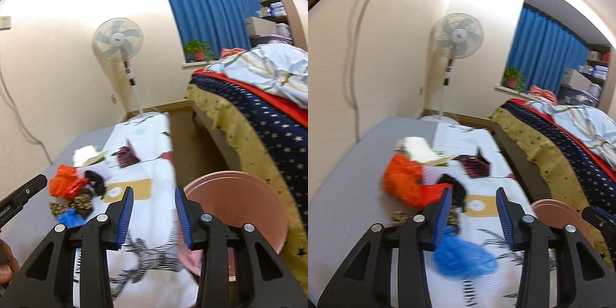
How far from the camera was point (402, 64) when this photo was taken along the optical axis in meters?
0.590

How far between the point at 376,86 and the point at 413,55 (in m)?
0.464

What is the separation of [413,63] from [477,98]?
93.3 cm

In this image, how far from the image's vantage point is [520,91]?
1.523 metres

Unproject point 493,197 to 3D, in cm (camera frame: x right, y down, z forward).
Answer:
(7.0, 9.8, 31.5)

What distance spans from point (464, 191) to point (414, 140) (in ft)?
0.693

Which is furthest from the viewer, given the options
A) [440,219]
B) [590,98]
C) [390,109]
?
[590,98]

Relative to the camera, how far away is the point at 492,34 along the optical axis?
3.758 feet

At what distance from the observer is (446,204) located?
0.101m

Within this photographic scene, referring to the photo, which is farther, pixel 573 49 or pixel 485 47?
pixel 573 49

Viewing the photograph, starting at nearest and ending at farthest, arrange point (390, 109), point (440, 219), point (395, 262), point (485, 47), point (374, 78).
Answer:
1. point (440, 219)
2. point (395, 262)
3. point (374, 78)
4. point (390, 109)
5. point (485, 47)

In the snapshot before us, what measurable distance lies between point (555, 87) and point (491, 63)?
1513mm

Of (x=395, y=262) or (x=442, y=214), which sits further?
(x=395, y=262)

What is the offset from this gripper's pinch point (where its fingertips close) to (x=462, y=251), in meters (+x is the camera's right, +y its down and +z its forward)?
(-0.013, 0.094, 0.032)

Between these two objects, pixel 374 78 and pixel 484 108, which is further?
pixel 484 108

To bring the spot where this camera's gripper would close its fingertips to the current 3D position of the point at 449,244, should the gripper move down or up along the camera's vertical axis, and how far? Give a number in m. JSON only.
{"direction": "down", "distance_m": 0.086}

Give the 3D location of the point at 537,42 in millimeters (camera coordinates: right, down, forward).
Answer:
(1187, -1852, 1626)

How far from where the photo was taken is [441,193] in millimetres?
220

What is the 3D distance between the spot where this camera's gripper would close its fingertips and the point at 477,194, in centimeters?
19.3

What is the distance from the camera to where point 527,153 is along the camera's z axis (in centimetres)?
70.4

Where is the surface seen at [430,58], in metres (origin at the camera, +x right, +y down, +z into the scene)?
(-0.333, -0.951, 1.223)

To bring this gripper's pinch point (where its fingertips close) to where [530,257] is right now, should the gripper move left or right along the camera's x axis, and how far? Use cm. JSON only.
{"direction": "right", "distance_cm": 1.9}

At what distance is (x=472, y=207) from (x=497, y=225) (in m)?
0.060

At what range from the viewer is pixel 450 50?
1.055 m

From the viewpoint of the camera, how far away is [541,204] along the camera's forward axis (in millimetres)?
371

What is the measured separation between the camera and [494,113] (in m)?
1.228

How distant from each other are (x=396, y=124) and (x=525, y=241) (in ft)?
1.936
